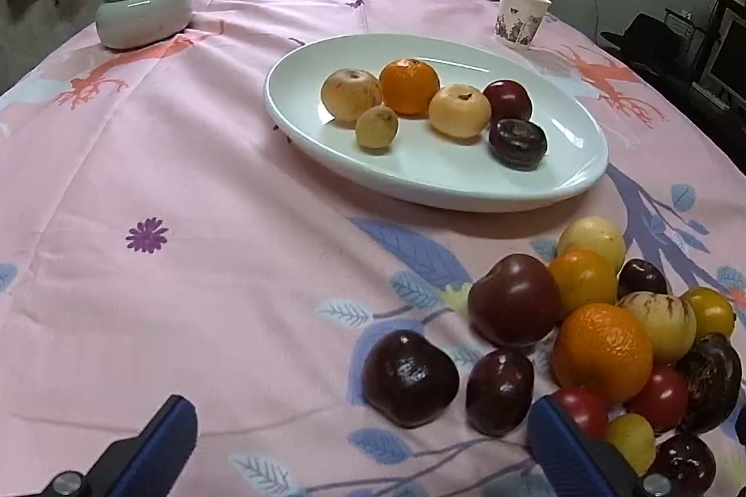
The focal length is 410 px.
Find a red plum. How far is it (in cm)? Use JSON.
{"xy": [507, 100], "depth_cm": 26.9}
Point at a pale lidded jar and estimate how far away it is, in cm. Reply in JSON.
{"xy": [145, 11], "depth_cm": 38.0}
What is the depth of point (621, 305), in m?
0.164
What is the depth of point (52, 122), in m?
0.282
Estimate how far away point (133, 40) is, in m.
0.402
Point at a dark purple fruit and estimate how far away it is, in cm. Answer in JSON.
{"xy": [517, 142], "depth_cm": 25.0}
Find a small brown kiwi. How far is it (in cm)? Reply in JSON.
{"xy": [376, 127], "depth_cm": 24.5}
